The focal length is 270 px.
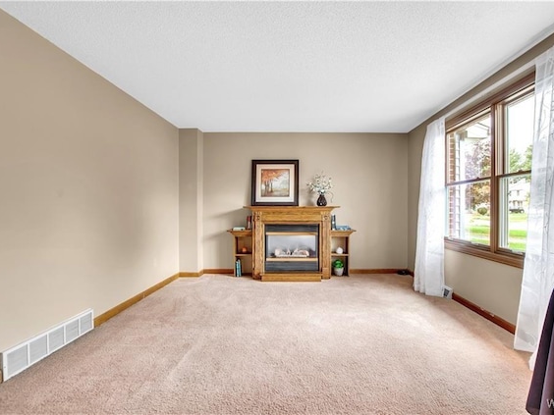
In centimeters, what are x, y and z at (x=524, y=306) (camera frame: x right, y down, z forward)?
(199, 80, 207)

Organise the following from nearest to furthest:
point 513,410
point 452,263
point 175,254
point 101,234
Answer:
point 513,410 < point 101,234 < point 452,263 < point 175,254

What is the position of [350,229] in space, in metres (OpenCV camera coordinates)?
(1.31, 0.38, 4.73)

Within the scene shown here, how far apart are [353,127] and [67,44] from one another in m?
3.73

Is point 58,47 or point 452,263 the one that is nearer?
point 58,47

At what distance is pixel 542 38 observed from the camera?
2065 millimetres

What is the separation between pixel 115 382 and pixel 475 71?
4.04 metres

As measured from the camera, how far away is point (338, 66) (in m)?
2.52

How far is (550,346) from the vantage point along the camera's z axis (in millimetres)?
1301

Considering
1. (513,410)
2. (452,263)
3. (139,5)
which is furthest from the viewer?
(452,263)

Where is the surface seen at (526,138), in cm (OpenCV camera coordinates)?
(235, -65, 242)

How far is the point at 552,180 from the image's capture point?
1869 millimetres

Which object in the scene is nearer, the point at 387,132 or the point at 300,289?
the point at 300,289

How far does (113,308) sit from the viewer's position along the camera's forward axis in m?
3.03

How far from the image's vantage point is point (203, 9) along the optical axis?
73.3 inches

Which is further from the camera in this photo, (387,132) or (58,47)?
(387,132)

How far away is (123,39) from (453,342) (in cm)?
375

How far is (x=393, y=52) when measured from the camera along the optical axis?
2.28m

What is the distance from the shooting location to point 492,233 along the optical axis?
2.73 m

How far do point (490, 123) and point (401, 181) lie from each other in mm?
2122

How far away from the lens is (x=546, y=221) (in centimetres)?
191

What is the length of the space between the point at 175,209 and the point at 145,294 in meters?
1.49

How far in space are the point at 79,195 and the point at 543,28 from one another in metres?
4.12
